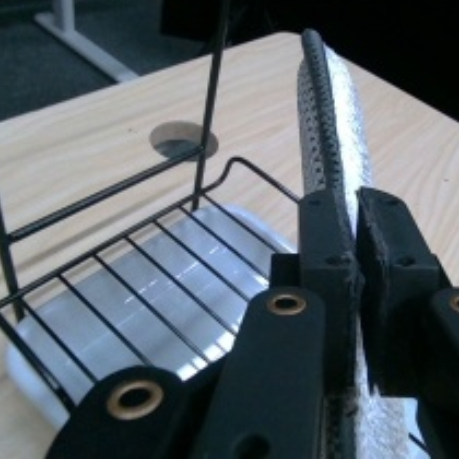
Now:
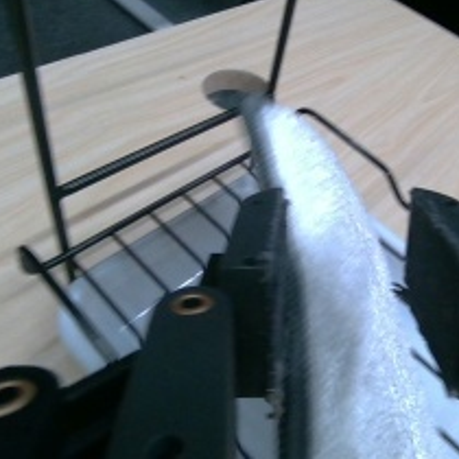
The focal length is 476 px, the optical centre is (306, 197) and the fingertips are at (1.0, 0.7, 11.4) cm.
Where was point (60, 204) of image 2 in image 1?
[9, 250]
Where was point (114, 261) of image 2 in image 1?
[60, 300]
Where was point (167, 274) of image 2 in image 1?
[111, 310]
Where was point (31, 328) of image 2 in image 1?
out of view
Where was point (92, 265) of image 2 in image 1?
[40, 305]
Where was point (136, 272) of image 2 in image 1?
[81, 309]
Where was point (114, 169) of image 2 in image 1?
[61, 216]
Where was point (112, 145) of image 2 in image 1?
[62, 195]
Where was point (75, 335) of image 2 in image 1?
[24, 370]
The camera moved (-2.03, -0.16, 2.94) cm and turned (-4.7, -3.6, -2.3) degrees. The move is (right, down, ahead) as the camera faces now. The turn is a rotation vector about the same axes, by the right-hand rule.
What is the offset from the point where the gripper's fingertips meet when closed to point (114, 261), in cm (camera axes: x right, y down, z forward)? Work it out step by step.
In image 1: (60, 300)
Lens distortion: small, but the point shifts too little to triangulate reliably
Estimated depth: about 20.0 cm
Right of the camera = (x - centre x) * depth / focal length = (114 - 306) * 20.0 / 476 = -8.1 cm
Down from the camera = (y - centre y) * depth / focal length = (261 - 197) * 20.0 / 476 = 2.7 cm
Offset = (right, down, depth) - fingertips = (-8.1, 2.7, 20.0) - (1.0, 0.7, 11.4) = (-9.1, 2.0, 8.6) cm
Is that point where the fingertips would close? no
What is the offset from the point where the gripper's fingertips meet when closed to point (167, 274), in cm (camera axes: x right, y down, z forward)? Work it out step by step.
In image 1: (111, 310)
Lens distortion: small
Without the rotation = (111, 310) rotated by (4.7, 3.6, 2.3) degrees = (144, 260)
Parallax in x = 144 - 167 = -23 px
Pixels from centre = 144 - 306 = -162 px
Depth = (focal length * move right - pixels from centre * move ahead) / parallax = (476 * (-2.03) - (-162) * 2.94) / (-23) = (-966.28 - (-476.28)) / (-23) = -490 / (-23) = 21.3 cm
Right of the camera = (x - centre x) * depth / focal length = (167 - 306) * 21.3 / 476 = -6.2 cm
Down from the camera = (y - centre y) * depth / focal length = (274 - 197) * 21.3 / 476 = 3.4 cm
Offset = (right, down, depth) - fingertips = (-6.2, 3.4, 21.3) - (1.0, 0.7, 11.4) = (-7.2, 2.7, 9.9) cm
Is that point where the fingertips would close? no
